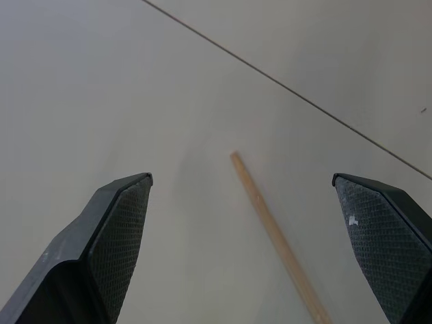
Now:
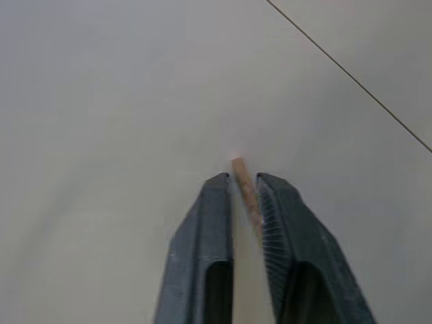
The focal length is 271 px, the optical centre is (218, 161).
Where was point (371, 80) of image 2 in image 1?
[303, 89]
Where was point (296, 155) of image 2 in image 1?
[257, 156]
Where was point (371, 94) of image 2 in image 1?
[305, 100]
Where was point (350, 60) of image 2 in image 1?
[285, 77]
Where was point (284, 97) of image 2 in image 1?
[241, 115]
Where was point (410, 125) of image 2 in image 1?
[337, 117]
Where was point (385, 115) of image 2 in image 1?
[318, 113]
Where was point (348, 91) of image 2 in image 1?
[287, 101]
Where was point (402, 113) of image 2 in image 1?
[330, 109]
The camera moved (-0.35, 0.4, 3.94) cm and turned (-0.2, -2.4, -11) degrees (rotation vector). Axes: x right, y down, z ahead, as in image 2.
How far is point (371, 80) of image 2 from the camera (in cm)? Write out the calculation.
Match in image 1: (303, 89)
Lens distortion: small
With the camera's turn undone = (303, 89) rotated by (0.2, 2.4, 11) degrees = (328, 106)
Parallax in x = 328 - 371 = -43 px
Pixels from centre = 328 - 218 = 110 px
Depth = (focal length * move right - pixels from centre * move ahead) / parallax = (271 * (-0.35) - 110 * 3.94) / (-43) = (-94.85 - 433.4) / (-43) = -528.25 / (-43) = 12.3 cm
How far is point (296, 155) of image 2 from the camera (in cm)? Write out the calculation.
Match in image 1: (257, 156)
Lens distortion: small
With the camera's turn undone = (257, 156) rotated by (0.2, 2.4, 11) degrees = (269, 164)
Parallax in x = 269 - 296 = -27 px
Pixels from centre = 269 - 218 = 51 px
Depth = (focal length * move right - pixels from centre * move ahead) / parallax = (271 * (-0.35) - 51 * 3.94) / (-27) = (-94.85 - 200.94) / (-27) = -295.79 / (-27) = 11.0 cm
